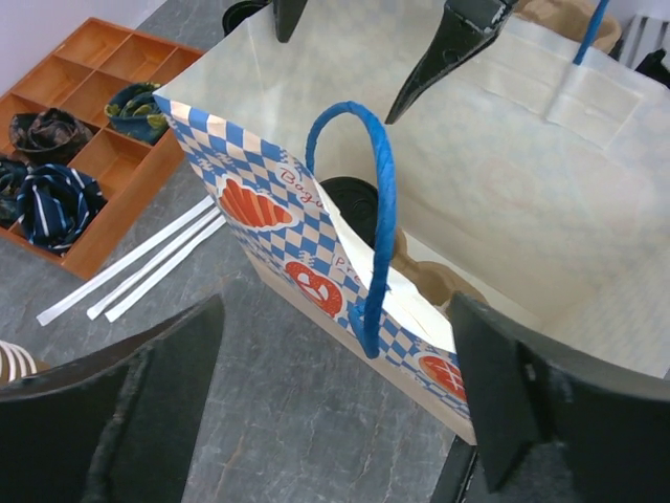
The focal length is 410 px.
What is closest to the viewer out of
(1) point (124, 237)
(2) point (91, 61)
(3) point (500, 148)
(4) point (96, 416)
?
(4) point (96, 416)

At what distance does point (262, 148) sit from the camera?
0.21 meters

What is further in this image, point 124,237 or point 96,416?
point 124,237

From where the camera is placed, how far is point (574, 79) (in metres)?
0.23

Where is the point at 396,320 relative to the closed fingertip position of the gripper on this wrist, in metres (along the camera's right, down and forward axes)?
(0.025, 0.010, 0.027)

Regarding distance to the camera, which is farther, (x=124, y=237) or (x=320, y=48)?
(x=124, y=237)

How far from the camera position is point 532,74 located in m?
0.25

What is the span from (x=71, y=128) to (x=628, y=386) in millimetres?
619

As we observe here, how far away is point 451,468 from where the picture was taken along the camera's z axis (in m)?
0.38

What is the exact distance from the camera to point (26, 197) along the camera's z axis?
439 millimetres

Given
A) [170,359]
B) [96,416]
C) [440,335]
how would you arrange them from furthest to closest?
[440,335] → [170,359] → [96,416]

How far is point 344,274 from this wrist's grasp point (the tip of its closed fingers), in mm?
106

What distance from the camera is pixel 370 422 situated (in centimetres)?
40.1

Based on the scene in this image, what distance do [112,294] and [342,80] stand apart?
35.3cm

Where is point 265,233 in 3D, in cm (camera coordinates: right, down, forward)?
(-5.2, -1.3, 28.1)

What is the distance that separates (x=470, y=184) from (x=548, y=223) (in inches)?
2.68

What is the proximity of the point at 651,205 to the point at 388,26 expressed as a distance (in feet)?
0.67

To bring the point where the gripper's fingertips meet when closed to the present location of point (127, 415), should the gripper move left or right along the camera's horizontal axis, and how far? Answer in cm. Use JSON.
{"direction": "left", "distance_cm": 4.2}

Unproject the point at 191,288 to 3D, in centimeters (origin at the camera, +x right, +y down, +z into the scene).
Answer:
(-17.3, 4.1, 47.2)

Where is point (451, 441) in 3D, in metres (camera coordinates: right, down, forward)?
(0.106, 0.181, 0.391)

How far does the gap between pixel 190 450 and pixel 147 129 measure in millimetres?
496

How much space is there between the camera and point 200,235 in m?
0.50

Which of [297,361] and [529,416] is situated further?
[297,361]

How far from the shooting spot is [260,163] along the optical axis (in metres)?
0.22

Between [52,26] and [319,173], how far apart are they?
504 mm

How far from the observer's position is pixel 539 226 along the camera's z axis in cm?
32.7

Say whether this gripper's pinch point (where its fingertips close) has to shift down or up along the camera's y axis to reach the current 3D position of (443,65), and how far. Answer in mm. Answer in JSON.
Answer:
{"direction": "up", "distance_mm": 113}
